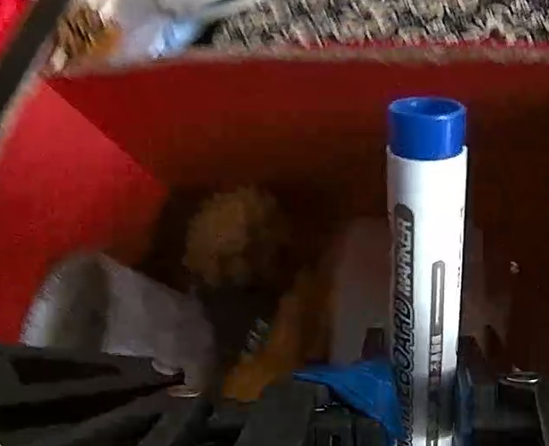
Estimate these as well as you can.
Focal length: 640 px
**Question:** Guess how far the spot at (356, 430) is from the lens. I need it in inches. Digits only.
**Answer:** 3.9

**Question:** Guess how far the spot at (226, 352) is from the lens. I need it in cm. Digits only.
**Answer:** 28.1

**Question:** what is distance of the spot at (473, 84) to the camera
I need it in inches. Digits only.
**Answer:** 6.5

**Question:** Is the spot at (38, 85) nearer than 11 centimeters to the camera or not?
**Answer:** Nope.

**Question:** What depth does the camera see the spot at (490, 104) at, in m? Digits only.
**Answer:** 0.169

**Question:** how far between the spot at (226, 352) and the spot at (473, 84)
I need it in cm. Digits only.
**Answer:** 16.8

